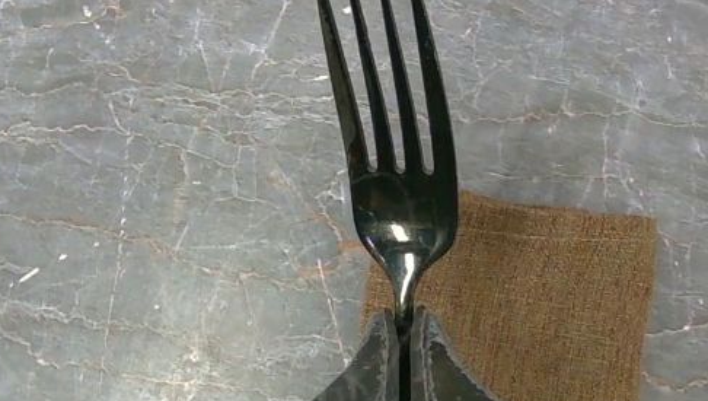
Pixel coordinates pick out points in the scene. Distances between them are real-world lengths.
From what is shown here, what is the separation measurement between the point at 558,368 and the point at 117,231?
16.0cm

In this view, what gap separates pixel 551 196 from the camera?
0.214 meters

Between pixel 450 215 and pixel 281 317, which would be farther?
pixel 281 317

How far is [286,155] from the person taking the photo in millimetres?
229

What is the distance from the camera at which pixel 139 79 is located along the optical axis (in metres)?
0.242

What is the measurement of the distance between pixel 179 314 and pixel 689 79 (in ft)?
0.648

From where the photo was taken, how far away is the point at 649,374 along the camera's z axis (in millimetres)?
197

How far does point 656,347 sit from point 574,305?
31mm

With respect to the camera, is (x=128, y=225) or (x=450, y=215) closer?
(x=450, y=215)

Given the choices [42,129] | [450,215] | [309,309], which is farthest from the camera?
[42,129]

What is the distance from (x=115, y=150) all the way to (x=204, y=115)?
0.034m

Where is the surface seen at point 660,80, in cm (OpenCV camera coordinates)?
(10.9, -4.3, 21.9)

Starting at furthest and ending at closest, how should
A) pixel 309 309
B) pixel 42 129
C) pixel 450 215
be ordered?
pixel 42 129 → pixel 309 309 → pixel 450 215

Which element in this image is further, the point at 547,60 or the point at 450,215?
the point at 547,60

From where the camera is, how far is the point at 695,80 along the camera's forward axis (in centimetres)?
21.7

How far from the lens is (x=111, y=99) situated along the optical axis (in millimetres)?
241

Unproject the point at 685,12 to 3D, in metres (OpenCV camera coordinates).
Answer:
(0.120, -0.068, 0.223)

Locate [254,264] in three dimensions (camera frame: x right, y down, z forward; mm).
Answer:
(-34, 23, 222)

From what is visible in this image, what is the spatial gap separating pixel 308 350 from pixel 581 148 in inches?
4.65

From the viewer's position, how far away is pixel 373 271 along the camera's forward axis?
0.706 feet

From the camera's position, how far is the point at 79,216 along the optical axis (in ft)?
0.765

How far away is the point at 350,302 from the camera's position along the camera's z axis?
8.46 inches

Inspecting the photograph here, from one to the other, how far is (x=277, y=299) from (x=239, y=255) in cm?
2.0
